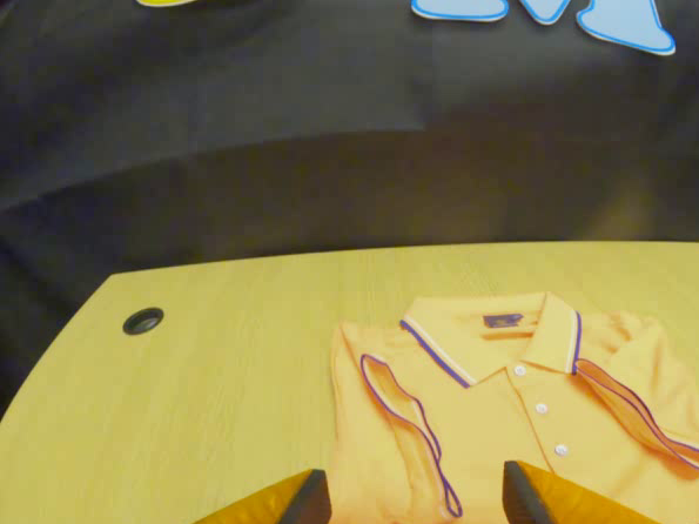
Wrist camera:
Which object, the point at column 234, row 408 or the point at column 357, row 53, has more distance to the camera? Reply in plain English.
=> That would be the point at column 357, row 53.
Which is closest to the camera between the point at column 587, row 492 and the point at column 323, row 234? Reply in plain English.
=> The point at column 587, row 492 sits closer.
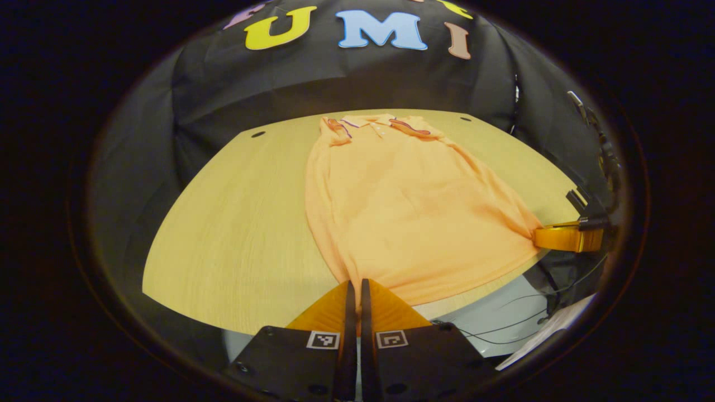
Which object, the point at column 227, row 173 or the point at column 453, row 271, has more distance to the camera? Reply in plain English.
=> That would be the point at column 227, row 173.
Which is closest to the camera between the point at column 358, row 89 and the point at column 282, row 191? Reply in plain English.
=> The point at column 282, row 191 sits closer.
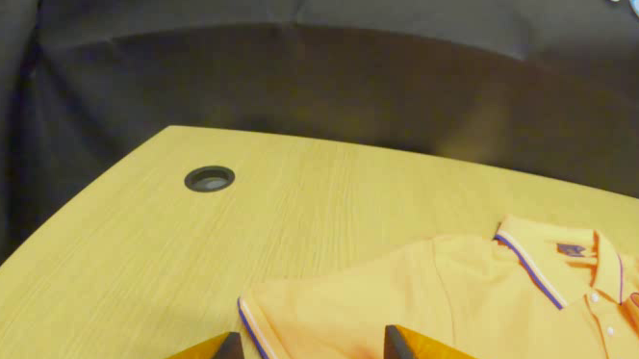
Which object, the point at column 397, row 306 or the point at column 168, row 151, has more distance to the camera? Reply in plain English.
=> That would be the point at column 168, row 151.
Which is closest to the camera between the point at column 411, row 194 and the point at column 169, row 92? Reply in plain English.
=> The point at column 411, row 194 sits closer.
